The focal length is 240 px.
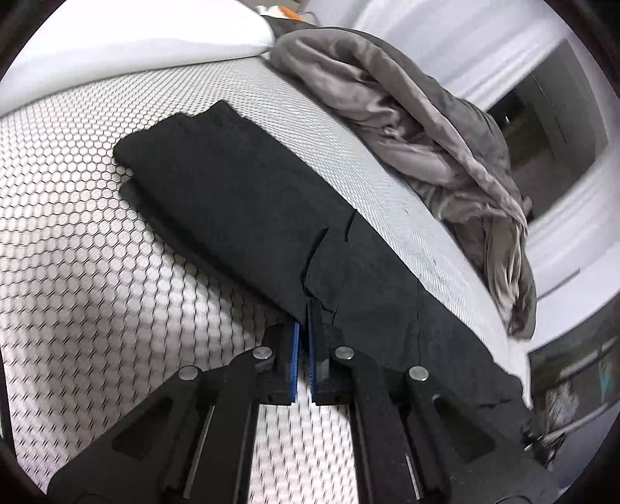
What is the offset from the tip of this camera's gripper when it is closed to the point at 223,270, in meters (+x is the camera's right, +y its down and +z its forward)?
(-0.053, -0.020, 0.021)

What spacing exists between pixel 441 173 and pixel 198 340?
0.594m

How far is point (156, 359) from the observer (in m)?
0.115

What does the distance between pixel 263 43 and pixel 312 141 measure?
0.341 meters

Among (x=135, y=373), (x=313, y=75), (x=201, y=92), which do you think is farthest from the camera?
(x=313, y=75)

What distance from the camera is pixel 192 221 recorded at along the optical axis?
14.7 cm

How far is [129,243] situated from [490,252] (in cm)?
90.3

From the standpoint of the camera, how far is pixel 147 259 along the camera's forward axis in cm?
14.1

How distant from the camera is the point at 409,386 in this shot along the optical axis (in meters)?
0.062

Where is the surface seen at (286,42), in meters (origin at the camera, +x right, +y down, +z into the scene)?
(-0.040, -0.470, 0.399)

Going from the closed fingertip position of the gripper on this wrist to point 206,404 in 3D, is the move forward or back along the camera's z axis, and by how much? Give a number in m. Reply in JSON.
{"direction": "back", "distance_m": 0.071}

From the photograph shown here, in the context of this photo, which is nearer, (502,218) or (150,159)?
(150,159)

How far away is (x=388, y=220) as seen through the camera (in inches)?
16.32

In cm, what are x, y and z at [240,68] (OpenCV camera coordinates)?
(-13.4, -37.8, 39.0)

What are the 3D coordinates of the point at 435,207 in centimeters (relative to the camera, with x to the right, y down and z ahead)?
(37.5, -11.4, 60.3)

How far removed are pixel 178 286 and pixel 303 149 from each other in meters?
0.284

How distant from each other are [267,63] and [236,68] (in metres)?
0.160

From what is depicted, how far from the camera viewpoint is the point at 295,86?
0.481m

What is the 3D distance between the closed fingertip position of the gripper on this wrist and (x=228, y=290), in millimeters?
70

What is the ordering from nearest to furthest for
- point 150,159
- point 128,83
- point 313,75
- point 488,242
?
point 150,159, point 128,83, point 313,75, point 488,242

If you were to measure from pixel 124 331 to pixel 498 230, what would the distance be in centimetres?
85.9

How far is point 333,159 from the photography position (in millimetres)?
398

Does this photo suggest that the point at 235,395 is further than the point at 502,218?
No

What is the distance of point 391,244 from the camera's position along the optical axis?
0.371 meters

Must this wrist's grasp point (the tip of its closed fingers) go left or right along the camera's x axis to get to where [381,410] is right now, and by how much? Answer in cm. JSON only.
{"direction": "right", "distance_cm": 2.1}

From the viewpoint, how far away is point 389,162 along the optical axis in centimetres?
52.9

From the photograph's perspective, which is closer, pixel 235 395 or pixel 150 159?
pixel 235 395
